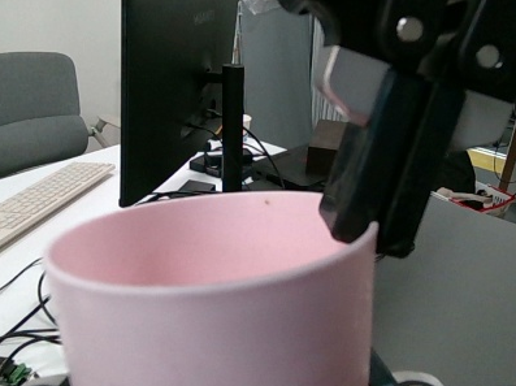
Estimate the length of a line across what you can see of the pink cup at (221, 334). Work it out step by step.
Actual size ≈ 6.1 cm
Edge pixels: (61, 334), (371, 334)
Size in pixels = 371 − 61 = 310 px
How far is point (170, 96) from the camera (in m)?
0.849
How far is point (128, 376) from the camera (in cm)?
8.5
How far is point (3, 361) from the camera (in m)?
0.659
